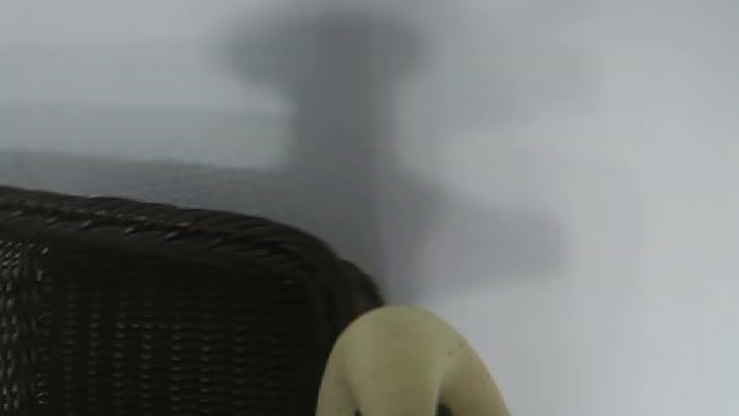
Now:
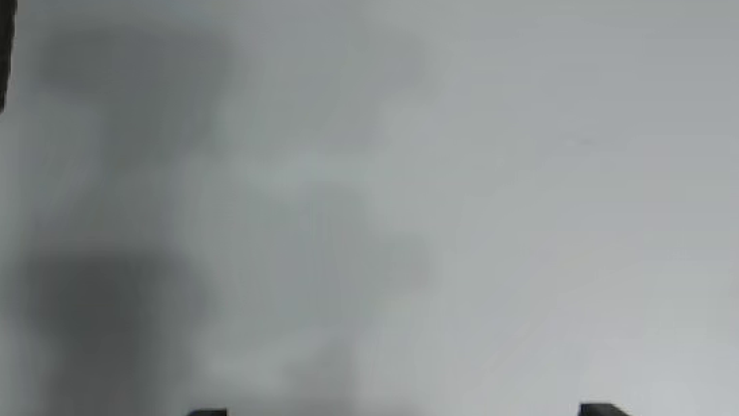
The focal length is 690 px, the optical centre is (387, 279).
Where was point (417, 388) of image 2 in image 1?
out of view
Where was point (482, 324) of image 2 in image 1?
out of view
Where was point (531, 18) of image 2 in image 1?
out of view
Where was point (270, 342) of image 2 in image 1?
out of view
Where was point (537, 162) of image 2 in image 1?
out of view
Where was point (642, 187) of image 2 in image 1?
out of view
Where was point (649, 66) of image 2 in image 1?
out of view
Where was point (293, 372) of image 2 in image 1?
out of view
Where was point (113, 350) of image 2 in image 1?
out of view
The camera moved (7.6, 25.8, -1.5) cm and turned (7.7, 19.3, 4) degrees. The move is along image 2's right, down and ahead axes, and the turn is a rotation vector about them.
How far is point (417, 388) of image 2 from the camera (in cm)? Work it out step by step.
Same point in image 1: out of view, so can't triangulate
Depth by eye ~ 31.5 cm
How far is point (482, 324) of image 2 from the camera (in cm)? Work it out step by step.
Same point in image 1: out of view, so can't triangulate
Depth by eye ~ 31.7 cm
